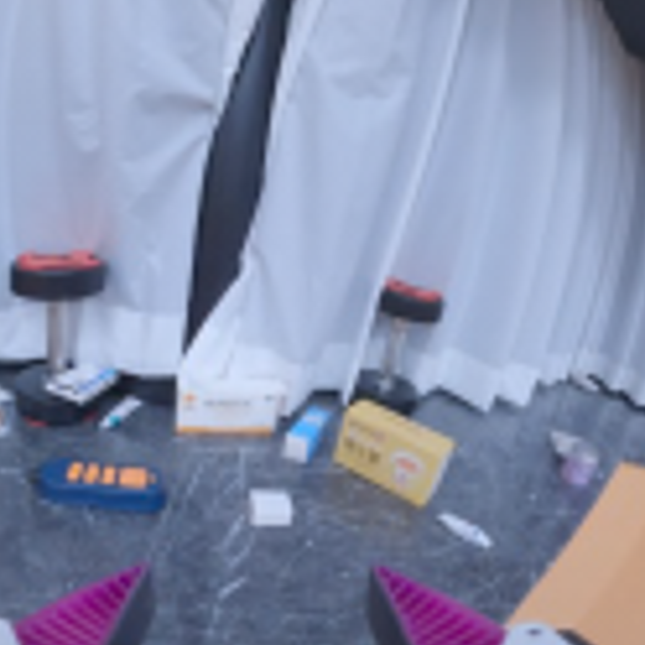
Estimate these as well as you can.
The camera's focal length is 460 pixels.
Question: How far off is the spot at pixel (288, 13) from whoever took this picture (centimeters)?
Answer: roughly 63.2 cm

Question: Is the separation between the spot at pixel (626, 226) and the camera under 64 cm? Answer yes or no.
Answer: no

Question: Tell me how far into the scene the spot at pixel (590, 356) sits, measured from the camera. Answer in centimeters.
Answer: roughly 169.3 cm

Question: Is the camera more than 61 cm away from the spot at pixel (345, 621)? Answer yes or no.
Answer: no

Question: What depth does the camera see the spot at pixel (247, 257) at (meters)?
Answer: roughly 0.751 m

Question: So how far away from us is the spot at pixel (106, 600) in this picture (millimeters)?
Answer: roughly 105 mm

